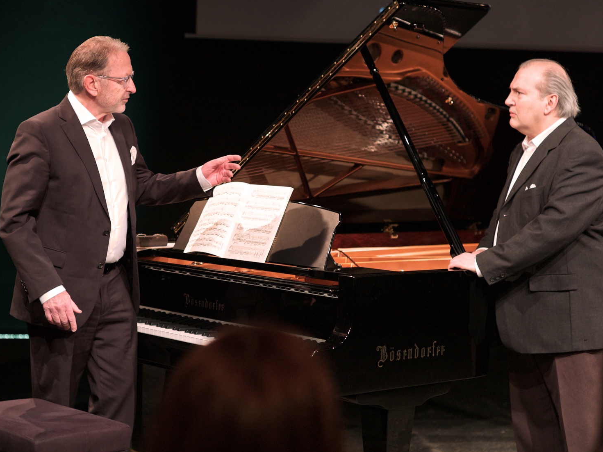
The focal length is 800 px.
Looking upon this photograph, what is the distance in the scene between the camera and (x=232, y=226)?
116 inches

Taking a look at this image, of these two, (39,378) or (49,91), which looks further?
(49,91)

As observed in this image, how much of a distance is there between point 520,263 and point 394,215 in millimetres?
1415

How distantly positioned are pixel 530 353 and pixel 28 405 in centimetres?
165

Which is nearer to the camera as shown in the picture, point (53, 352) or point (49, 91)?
point (53, 352)

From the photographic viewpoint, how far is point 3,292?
209 inches

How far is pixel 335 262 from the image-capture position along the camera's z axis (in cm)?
318

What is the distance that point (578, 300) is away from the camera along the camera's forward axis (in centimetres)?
274

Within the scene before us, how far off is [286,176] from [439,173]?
74 cm

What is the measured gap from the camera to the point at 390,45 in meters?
3.23

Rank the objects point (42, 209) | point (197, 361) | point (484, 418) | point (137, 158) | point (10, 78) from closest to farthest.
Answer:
point (197, 361) → point (42, 209) → point (137, 158) → point (484, 418) → point (10, 78)

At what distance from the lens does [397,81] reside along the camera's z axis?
3.50m

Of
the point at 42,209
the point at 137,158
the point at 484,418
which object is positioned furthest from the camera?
the point at 484,418

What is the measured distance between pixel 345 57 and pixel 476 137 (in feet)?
3.49

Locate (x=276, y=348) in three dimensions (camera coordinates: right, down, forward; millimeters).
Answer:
(-23, 113, 746)

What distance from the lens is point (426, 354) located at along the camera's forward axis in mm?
2740

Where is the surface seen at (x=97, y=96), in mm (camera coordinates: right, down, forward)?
(-695, -440, 2694)

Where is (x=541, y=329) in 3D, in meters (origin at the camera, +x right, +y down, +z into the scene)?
(0.81, 0.35, 2.77)

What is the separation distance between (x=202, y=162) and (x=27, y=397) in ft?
6.36

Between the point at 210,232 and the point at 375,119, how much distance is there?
116 cm

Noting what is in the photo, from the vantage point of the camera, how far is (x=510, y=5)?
536cm

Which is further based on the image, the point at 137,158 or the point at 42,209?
the point at 137,158

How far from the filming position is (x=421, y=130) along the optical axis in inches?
150
